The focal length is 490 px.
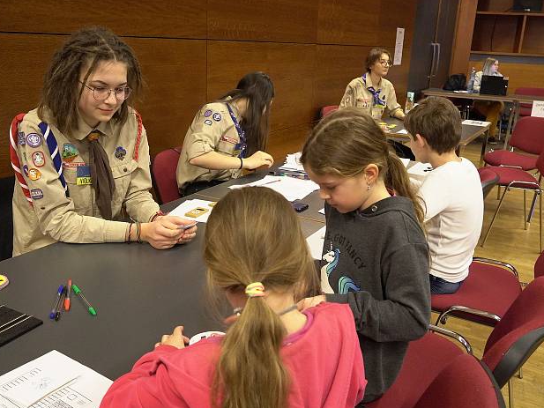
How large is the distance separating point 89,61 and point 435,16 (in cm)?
765

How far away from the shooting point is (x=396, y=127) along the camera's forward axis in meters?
4.09

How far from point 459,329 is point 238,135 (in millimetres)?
1597

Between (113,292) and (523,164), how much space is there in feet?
13.4

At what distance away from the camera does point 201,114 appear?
2.69m

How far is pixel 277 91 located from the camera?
4.40m

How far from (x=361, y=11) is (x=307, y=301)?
5.22 meters

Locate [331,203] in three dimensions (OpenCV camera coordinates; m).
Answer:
(0.16, 0.00, 1.31)

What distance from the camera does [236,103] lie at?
9.04ft

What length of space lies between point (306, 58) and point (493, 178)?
2.67 m

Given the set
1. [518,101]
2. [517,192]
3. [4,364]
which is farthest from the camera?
[518,101]

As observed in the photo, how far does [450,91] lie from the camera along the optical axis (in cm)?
717

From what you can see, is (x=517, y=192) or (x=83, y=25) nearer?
(x=83, y=25)

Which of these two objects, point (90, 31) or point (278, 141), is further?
point (278, 141)

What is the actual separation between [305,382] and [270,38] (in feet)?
12.2

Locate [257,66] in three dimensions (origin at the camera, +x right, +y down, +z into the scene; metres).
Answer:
(-0.12, -1.12, 4.03)

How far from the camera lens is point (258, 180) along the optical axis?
254 centimetres

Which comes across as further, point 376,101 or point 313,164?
point 376,101

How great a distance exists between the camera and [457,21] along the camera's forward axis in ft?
29.7

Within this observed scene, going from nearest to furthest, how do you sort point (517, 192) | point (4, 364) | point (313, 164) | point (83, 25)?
point (4, 364)
point (313, 164)
point (83, 25)
point (517, 192)

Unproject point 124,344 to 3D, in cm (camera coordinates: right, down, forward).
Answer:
(-33, 32, 111)

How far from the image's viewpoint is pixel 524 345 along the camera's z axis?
1.05m

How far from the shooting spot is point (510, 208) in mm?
4733
